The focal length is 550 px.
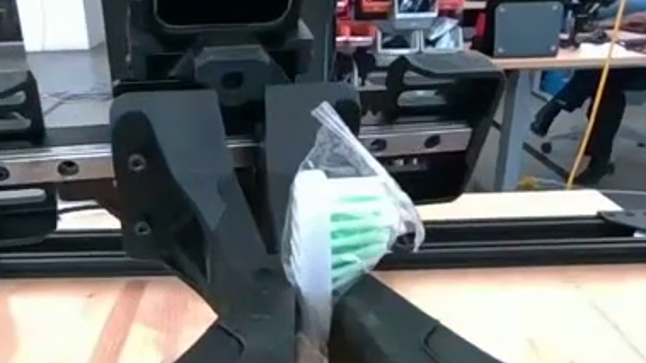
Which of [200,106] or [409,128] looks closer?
[200,106]

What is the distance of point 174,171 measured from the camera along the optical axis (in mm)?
140

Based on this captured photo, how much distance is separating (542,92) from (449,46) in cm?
93.0

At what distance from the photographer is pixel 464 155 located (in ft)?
0.68

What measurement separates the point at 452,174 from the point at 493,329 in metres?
0.33

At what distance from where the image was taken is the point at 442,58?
0.19 metres

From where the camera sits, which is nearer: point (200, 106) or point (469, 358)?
point (469, 358)

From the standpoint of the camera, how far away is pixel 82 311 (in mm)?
498

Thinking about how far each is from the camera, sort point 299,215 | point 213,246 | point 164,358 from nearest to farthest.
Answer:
point 299,215 → point 213,246 → point 164,358

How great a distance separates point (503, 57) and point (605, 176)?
1358 mm

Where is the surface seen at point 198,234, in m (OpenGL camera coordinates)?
(-0.033, -0.014, -0.144)

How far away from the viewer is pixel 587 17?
2.42 m

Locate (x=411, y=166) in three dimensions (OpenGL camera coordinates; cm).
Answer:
(3.1, 0.6, -20.6)

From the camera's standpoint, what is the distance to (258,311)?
7.8cm

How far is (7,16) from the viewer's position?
4.66 m

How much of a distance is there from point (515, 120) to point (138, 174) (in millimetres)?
2542

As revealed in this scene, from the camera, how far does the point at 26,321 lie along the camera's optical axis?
478 mm

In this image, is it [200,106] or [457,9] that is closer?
[200,106]

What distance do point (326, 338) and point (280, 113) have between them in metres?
0.08

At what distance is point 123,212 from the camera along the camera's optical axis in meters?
0.16

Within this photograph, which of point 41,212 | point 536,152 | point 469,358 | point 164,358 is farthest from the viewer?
point 536,152

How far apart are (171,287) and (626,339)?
405 millimetres

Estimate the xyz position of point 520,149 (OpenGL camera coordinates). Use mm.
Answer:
(867, 144, -2586)
